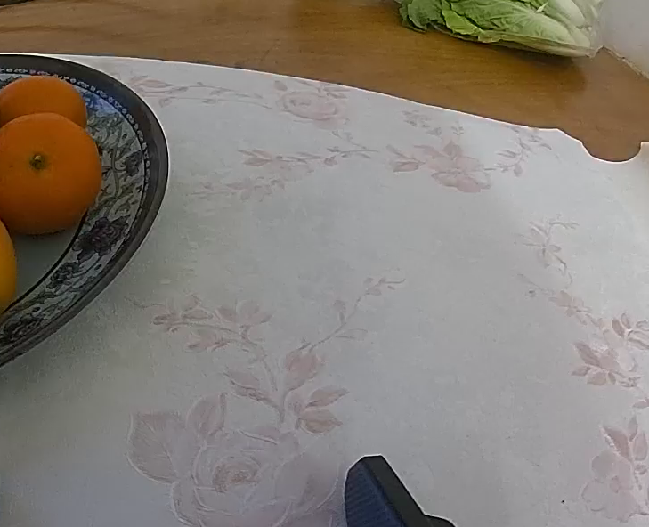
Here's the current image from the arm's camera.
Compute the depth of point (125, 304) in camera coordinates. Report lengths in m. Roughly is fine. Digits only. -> 0.14
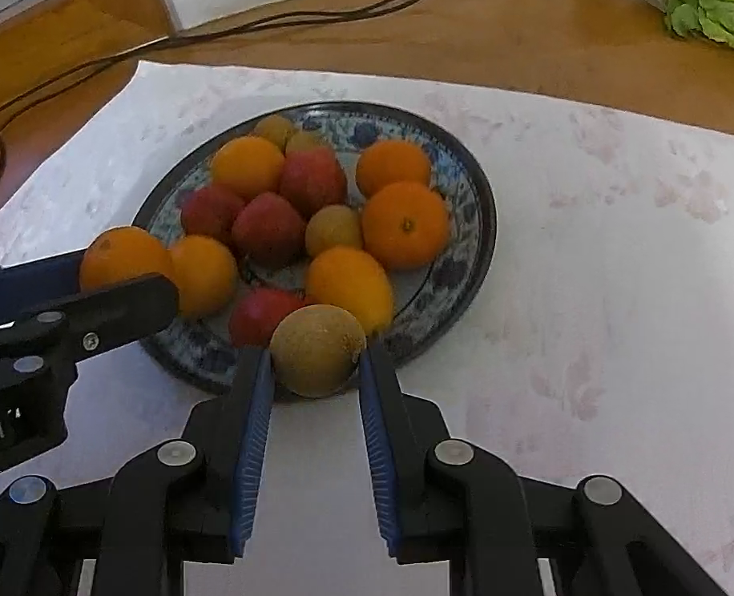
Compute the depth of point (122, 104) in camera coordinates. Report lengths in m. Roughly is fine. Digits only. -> 0.35
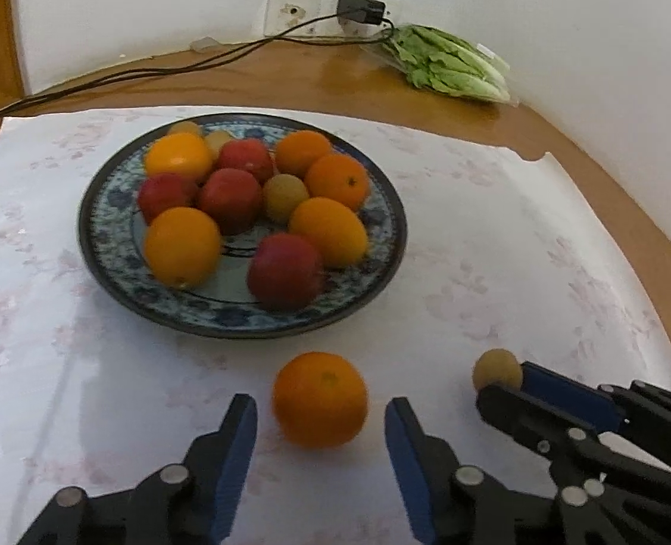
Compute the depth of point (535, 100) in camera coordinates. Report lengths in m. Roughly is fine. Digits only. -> 0.57
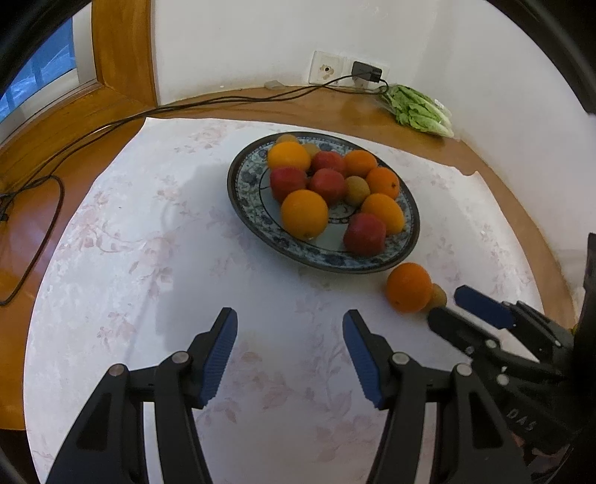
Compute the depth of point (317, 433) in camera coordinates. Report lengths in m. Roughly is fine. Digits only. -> 0.10
